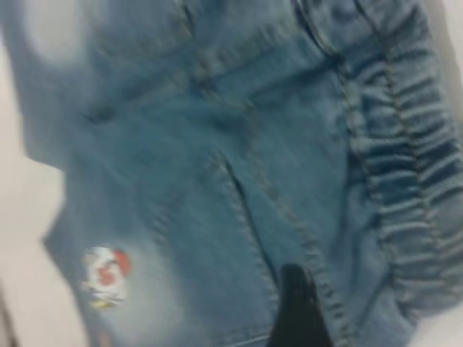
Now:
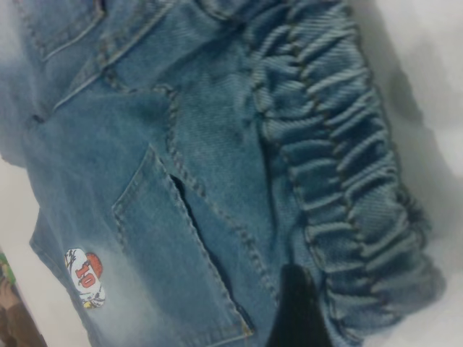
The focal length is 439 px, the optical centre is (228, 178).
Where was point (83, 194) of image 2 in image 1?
[124, 195]
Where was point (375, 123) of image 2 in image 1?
[456, 146]
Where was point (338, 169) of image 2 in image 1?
[420, 179]
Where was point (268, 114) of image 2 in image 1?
[358, 132]
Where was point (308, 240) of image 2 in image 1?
[382, 237]
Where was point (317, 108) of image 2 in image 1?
[406, 131]
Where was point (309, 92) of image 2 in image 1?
[401, 117]
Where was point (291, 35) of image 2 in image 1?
[390, 71]
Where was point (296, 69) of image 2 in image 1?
[391, 99]
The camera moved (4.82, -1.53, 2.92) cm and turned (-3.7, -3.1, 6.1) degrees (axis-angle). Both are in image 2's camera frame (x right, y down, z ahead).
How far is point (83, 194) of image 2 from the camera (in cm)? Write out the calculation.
Match in image 1: (124, 195)
Lens distortion: small
Corrected for the turn = (124, 195) rotated by (3.7, 3.1, -6.1) degrees = (150, 176)
Shift in x = 150 - 83 = 67 px
Pixels from centre = 150 - 228 = -78 px
Depth = (focal length * move right - pixels from centre * move ahead) / shift = (439 * 4.82 - (-78) * 2.92) / 67 = (2115.98 - (-227.76)) / 67 = 2343.74 / 67 = 35.0 cm
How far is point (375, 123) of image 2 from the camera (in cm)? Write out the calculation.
Match in image 1: (456, 146)
Lens distortion: small
Corrected for the turn = (456, 146) rotated by (3.7, 3.1, -6.1) degrees = (483, 90)
Shift in x = 483 - 375 = 108 px
Pixels from centre = 483 - 228 = 255 px
Depth = (focal length * move right - pixels from centre * move ahead) / shift = (439 * 4.82 - 255 * 2.92) / 108 = (2115.98 - 744.6) / 108 = 1371.38 / 108 = 12.7 cm
